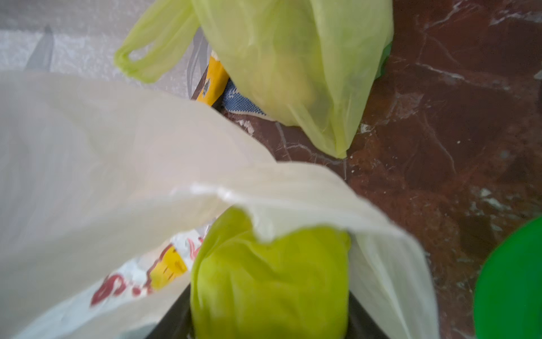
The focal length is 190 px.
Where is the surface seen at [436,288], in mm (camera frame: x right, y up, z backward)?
(148, -95, -164)

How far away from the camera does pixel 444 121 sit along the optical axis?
174 millimetres

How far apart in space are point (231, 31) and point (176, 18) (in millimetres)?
48

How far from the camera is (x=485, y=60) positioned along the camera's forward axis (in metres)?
0.16

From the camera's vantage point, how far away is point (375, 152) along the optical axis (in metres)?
0.21

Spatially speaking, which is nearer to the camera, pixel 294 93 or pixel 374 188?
pixel 294 93

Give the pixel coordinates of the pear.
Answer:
(269,278)

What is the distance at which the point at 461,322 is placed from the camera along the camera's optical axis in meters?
0.15

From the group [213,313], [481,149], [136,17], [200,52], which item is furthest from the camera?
[200,52]

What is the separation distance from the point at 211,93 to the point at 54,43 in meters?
0.31

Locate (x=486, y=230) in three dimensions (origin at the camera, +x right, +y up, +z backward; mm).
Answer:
(176, -44, -150)

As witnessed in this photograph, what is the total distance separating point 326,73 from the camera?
0.509 feet

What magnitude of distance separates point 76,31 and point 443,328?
65.8 centimetres

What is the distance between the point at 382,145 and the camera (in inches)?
7.97

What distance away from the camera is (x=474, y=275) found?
0.15m

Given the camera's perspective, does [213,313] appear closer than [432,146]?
Yes

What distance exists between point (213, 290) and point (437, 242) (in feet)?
0.65

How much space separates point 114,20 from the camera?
374 mm
